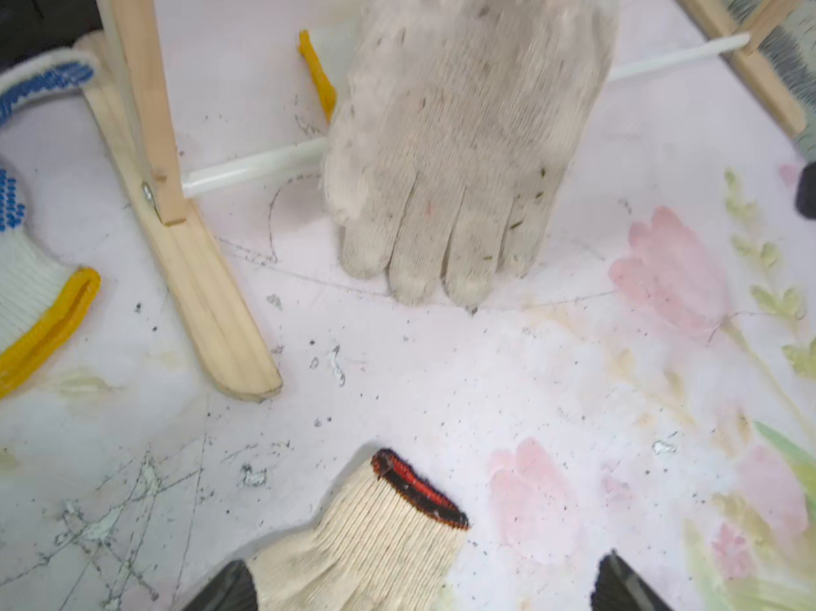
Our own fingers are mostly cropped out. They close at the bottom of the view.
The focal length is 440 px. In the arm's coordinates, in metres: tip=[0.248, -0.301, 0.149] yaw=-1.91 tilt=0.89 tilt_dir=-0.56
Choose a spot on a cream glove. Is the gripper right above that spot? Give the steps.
Cream glove: at (349, 604)
Going straight down, the gripper lands at: (352, 555)
Error right in the image ≈ 0.000 m
Error up in the image ≈ -0.020 m
Image right, in the arm's axes = (cos(yaw), sin(yaw)) = (cos(-1.91), sin(-1.91)) = (-0.333, -0.943)
Image up, in the arm's axes = (-sin(yaw), cos(yaw)) = (0.943, -0.333)
Move = error right × image right + error up × image up = 0.000 × (-0.333, -0.943) + (-0.020) × (0.943, -0.333) = (-0.019, 0.007) m
Goal = tip + move = (0.248, -0.301) + (-0.019, 0.007) = (0.229, -0.294) m
Length of the move = √((-0.019)² + 0.007²) = 0.02025 m
Lined up (within 0.02 m)? 0.02025 ≥ 0.02, so no
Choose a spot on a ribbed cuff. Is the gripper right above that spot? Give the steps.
Ribbed cuff: at (404, 516)
Going straight down, the gripper lands at: (352, 555)
Error right in the image ≈ 0.025 m
Error up in the image ≈ 0.016 m
Image right, in the arm's axes = (cos(yaw), sin(yaw)) = (cos(-1.91), sin(-1.91)) = (-0.333, -0.943)
Image up, in the arm's axes = (-sin(yaw), cos(yaw)) = (0.943, -0.333)
Move = error right × image right + error up × image up = 0.025 × (-0.333, -0.943) + 0.016 × (0.943, -0.333) = (0.007, -0.029) m
Goal = tip + move = (0.248, -0.301) + (0.007, -0.029) = (0.255, -0.330) m
Length of the move = √(0.007² + (-0.029)²) = 0.030 m
Lined up (within 0.02 m)? 0.030 ≥ 0.02, so no
